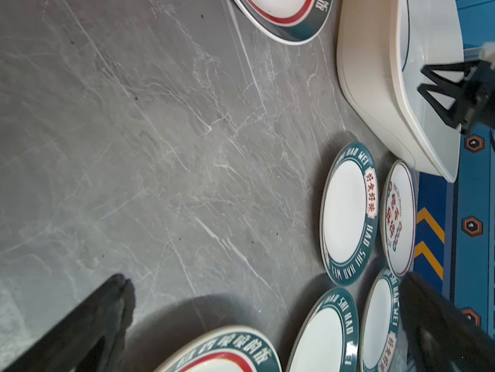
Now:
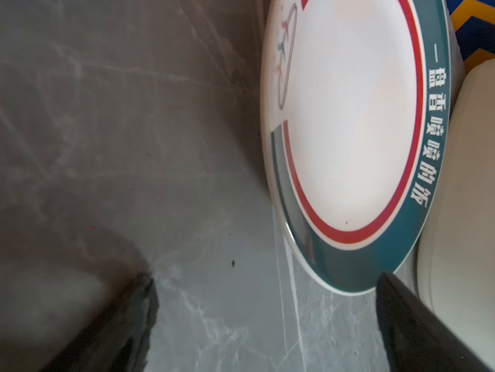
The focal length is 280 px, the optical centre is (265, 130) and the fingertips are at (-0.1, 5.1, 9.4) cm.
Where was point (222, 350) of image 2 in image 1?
[207, 64]
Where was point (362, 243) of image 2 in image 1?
[288, 24]
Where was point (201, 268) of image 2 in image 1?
[184, 12]
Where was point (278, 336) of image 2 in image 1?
[240, 72]
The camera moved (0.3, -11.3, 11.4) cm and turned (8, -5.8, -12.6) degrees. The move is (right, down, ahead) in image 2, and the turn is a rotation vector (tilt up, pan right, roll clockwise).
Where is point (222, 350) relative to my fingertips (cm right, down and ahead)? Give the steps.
Match in image 1: (207, 64)
Lens distortion: small, but non-square pixels can throw off triangulation
Depth ~ 12.1 cm
Right of the camera ~ -1.8 cm
Down from the camera ~ 8.9 cm
Offset = (right, down, depth) - fingertips = (-1.8, 8.9, 12.1) - (-0.1, 5.1, 9.4) = (-1.7, 3.8, 2.7) cm
If I closed now, would that point be between the fingertips? no
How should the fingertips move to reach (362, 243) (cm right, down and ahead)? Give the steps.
Match in image 1: (288, 24)
Lens distortion: small, but non-square pixels can throw off triangulation
Depth ~ 17.0 cm
Right of the camera ~ 5.9 cm
Down from the camera ~ 6.4 cm
Offset = (right, down, depth) - fingertips = (5.9, 6.4, 17.0) - (-0.1, 5.1, 9.4) = (6.0, 1.3, 7.6) cm
If I closed now, would that point be between the fingertips? no
